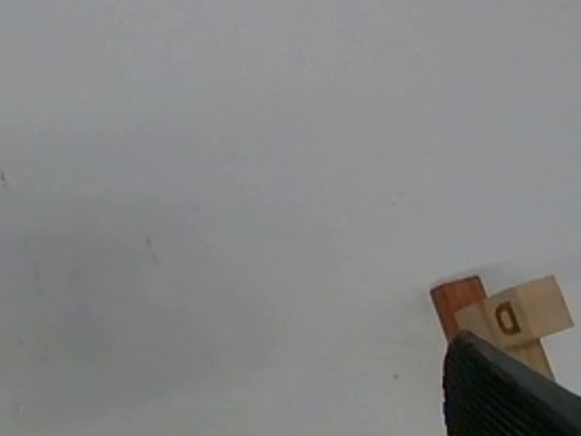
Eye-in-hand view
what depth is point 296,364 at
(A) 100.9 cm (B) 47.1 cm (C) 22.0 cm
B
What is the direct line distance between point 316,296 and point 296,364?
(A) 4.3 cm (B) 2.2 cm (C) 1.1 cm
A
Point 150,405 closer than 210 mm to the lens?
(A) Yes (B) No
B
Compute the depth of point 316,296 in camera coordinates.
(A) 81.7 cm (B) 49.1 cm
B
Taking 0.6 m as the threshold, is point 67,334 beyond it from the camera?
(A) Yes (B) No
B
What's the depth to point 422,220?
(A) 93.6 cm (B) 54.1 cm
B
